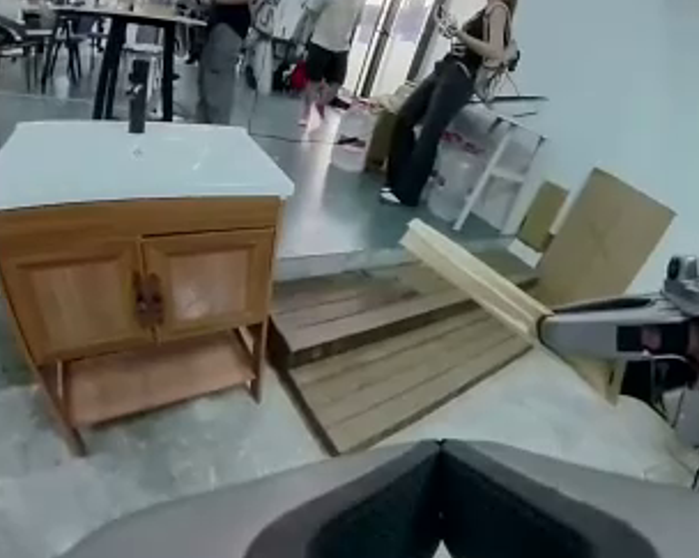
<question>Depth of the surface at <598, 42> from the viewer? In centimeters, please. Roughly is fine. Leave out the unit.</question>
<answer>161</answer>
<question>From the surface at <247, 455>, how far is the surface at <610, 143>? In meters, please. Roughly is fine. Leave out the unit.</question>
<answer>2.50</answer>
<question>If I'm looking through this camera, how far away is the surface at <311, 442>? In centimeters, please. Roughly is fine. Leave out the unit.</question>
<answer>111</answer>
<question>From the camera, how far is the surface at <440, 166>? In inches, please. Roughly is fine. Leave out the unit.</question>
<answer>86</answer>
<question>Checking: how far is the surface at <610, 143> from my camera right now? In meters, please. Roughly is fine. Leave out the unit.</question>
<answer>1.70</answer>
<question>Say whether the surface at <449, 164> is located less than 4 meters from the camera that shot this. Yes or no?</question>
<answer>Yes.</answer>
